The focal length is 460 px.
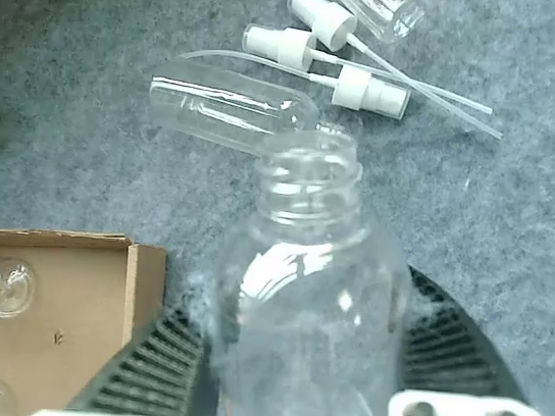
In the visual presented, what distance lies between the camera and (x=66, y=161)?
304 mm

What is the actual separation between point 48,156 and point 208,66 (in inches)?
4.83

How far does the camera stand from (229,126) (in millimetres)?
288

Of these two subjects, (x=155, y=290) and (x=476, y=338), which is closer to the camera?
(x=476, y=338)

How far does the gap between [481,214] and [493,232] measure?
1.2 centimetres

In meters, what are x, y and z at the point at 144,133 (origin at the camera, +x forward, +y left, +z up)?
(0.297, 0.086, 0.048)

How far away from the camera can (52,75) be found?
31.6 centimetres

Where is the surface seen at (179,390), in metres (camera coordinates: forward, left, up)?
(0.090, 0.019, -0.036)

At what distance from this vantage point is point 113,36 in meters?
0.312

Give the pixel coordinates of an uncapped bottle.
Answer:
(307,264)

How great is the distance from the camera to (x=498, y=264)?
0.249 m

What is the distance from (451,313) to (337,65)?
204mm

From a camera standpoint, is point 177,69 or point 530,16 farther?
point 177,69

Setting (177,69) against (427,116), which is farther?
(177,69)

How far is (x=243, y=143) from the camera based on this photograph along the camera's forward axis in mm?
285

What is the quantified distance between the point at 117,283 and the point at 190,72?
0.464 ft

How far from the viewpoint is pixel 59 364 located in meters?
0.283

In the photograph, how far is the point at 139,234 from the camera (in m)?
0.288
